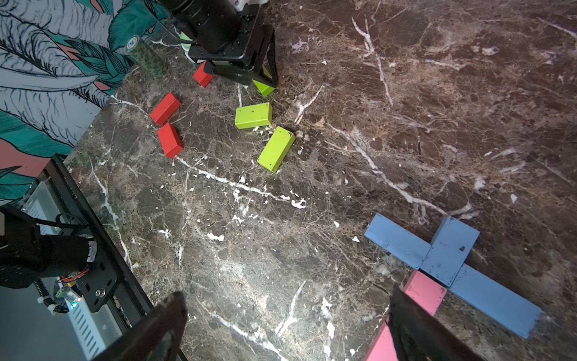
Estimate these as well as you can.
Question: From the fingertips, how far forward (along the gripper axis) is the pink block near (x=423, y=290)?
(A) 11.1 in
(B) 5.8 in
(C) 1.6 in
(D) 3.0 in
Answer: D

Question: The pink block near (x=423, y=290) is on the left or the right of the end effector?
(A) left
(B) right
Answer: B

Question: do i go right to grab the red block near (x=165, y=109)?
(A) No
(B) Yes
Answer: A

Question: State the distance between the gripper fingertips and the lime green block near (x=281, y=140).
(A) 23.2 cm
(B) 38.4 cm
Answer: A

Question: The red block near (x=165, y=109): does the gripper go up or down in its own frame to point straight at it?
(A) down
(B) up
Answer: B

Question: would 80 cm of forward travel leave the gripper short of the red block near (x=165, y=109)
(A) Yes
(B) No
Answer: B

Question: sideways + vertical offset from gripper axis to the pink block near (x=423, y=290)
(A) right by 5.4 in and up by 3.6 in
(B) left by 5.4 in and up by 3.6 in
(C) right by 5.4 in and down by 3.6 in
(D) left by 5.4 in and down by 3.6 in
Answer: C

